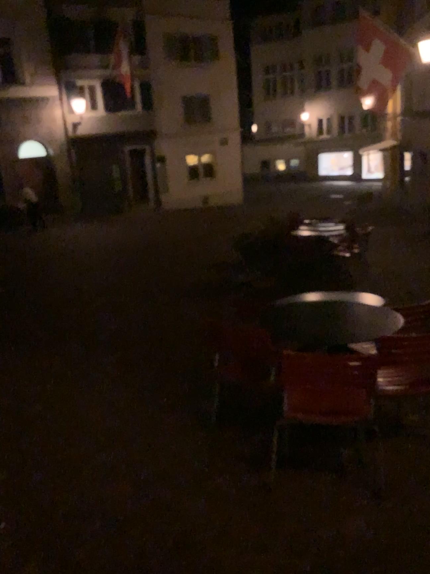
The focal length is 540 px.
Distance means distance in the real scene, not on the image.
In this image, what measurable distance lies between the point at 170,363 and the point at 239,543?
2.37m

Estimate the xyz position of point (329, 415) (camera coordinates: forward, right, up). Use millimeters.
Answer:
(2779, 589, -661)

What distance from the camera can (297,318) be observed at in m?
3.09

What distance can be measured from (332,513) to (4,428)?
7.00 ft

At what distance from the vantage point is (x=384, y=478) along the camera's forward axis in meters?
2.79

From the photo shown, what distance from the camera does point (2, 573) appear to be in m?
2.19

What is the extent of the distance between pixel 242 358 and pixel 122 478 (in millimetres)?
921

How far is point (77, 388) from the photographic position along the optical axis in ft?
13.5

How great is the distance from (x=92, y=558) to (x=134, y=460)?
0.80 metres

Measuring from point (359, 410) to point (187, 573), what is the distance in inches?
44.2

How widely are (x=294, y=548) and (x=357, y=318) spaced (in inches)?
48.9

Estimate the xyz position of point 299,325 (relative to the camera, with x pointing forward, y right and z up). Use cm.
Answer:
(307, 48, -22)

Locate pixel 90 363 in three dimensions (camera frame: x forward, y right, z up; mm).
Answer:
(4625, -1077, -657)

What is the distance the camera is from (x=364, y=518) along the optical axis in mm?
2480

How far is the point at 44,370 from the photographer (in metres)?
4.47

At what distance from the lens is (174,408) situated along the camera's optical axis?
3.75 metres

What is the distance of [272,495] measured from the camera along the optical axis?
267 centimetres

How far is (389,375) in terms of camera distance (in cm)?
293
